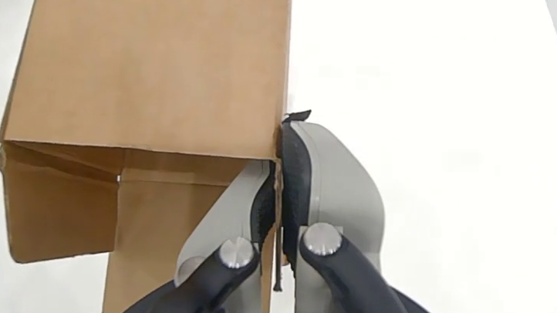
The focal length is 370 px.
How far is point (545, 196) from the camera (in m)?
0.292
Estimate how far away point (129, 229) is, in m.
0.176
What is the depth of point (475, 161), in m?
0.298
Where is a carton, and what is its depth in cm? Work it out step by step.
Location: (153, 69)
Endpoints: (6, 106), (281, 119)
Span in pixels = sqrt((281 - 6)^2 + (119 - 106)^2) = 275 px
Real span ≈ 8.1 cm
Depth = focal length * real span / span in pixels = 370 * 8.1 / 275 = 10.9 cm
